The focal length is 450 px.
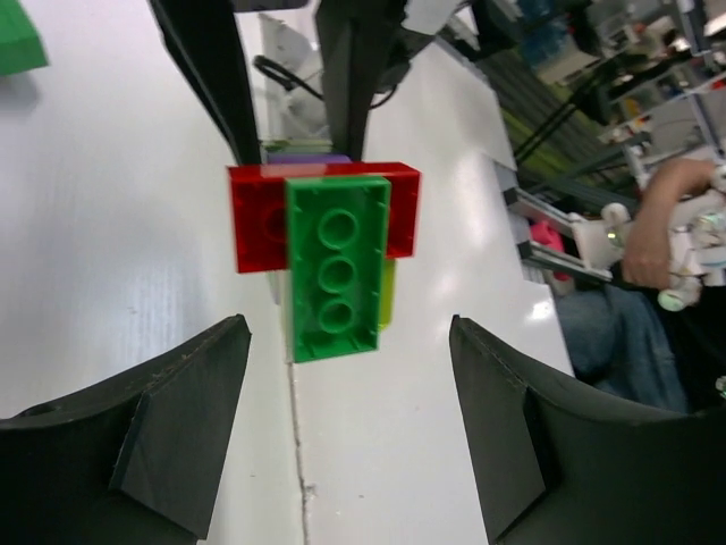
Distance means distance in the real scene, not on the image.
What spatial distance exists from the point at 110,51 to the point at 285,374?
29.1 centimetres

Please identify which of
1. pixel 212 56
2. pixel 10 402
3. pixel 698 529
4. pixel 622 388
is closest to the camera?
pixel 698 529

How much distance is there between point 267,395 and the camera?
34.8 cm

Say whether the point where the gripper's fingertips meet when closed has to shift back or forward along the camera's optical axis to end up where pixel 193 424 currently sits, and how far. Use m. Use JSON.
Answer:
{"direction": "back", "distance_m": 0.045}

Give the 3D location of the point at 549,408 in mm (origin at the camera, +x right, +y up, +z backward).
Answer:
(30, -22, -73)

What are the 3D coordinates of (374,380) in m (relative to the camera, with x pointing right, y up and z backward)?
(0.007, -0.104, -0.430)

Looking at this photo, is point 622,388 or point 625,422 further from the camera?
point 622,388

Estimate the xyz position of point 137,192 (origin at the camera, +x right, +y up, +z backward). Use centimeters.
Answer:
(-16.9, 5.9, -32.5)

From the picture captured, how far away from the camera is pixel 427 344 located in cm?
50.9

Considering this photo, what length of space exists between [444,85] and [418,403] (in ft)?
1.900

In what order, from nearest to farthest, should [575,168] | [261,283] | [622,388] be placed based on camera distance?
[261,283] → [622,388] → [575,168]

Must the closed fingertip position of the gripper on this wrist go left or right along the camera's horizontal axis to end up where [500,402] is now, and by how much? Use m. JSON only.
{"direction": "right", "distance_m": 0.035}

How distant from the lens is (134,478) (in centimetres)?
7.9

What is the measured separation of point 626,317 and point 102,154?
1.016m

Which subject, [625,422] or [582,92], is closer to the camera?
[625,422]

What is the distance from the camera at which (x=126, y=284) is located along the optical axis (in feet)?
0.980

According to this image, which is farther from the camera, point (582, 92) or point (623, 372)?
point (582, 92)

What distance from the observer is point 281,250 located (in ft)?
0.482

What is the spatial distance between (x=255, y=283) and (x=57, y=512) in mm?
317

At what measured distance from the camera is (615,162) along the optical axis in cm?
342.1

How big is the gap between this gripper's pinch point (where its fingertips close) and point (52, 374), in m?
0.207

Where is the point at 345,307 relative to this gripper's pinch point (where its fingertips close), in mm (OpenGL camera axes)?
(-1, 7, -7)

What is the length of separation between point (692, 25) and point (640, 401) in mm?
692

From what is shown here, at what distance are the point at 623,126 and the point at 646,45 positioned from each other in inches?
26.39

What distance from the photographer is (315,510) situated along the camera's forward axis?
34.0 cm

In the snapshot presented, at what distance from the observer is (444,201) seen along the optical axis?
64.7cm

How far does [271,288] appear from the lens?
0.383m
